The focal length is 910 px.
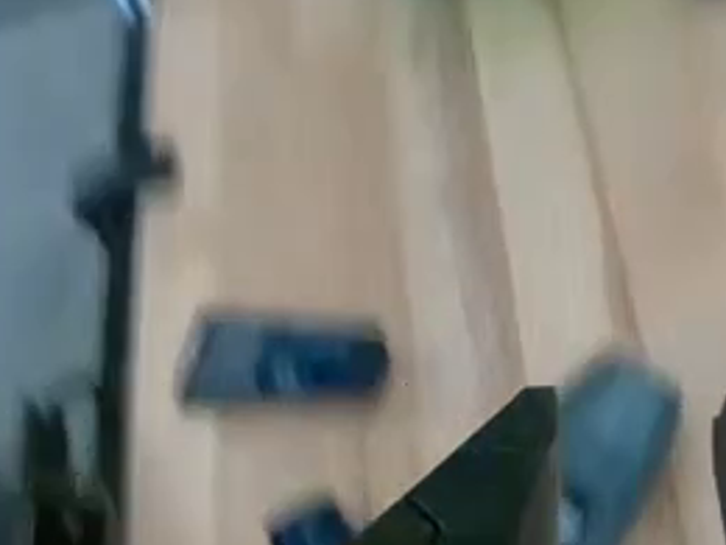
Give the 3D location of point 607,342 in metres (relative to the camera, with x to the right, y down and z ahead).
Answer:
(0.095, 0.027, 0.342)

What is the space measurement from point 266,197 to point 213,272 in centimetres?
4.4

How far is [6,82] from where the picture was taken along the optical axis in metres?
1.96

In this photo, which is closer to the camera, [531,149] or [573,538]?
[573,538]

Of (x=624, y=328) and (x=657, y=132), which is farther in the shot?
(x=657, y=132)

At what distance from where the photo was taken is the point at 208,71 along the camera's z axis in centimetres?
50.9

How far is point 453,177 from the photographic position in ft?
1.34

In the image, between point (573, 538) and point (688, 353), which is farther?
point (688, 353)

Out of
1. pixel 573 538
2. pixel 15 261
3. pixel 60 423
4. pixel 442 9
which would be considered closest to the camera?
pixel 573 538

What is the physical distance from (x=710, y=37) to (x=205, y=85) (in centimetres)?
26.6

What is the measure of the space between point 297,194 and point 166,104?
11.2cm

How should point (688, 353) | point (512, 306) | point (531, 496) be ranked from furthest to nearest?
point (512, 306)
point (688, 353)
point (531, 496)

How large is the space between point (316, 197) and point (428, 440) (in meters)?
0.14

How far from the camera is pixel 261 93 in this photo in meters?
0.48

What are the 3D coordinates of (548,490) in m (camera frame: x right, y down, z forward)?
(0.017, 0.020, 0.082)

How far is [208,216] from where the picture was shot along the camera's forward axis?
0.46m

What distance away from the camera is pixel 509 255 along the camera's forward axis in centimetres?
37.8

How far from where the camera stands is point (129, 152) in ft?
1.62

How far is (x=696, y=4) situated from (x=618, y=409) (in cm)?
20.6

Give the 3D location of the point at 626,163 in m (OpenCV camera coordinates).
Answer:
(0.112, -0.046, 0.371)

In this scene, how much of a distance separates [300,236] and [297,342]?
0.232 feet

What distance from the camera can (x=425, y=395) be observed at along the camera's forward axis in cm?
36.8

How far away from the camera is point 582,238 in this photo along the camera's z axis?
36.6cm
